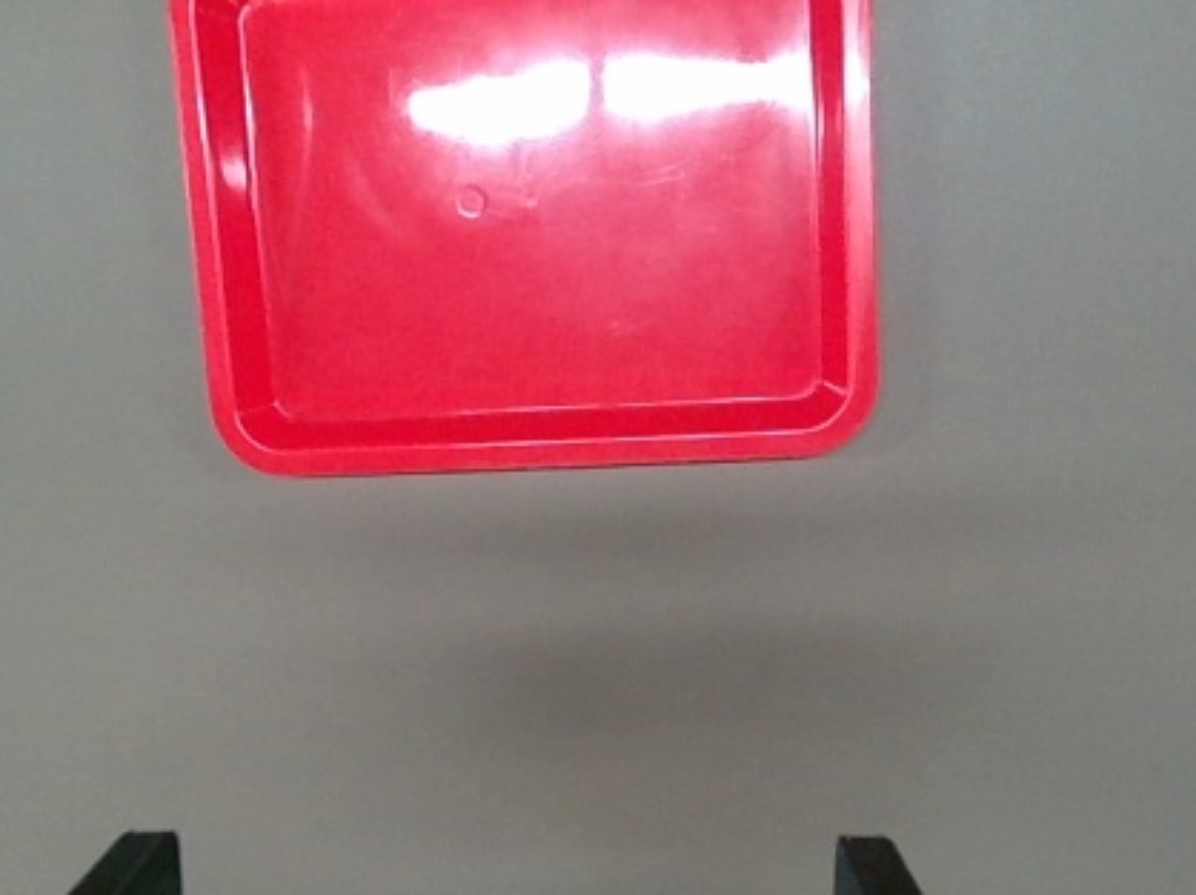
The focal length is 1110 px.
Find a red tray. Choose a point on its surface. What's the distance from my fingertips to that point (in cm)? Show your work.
Where the fingertips would meet: pixel (511, 860), depth ≈ 16.4 cm
Red tray: pixel (530, 158), depth ≈ 55.3 cm
Forward = object depth - fingertip depth = 55.3 - 16.4 = 38.9 cm
Right of the fingertips ≈ -1.5 cm
Down from the fingertips ≈ -20.3 cm
Distance = √(forward² + right² + down²) = √(38.9² + (-1.5)² + (-20.3)²) = 43.9 cm
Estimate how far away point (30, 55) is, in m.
0.570
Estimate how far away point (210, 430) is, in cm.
59.2
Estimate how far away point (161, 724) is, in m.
0.622
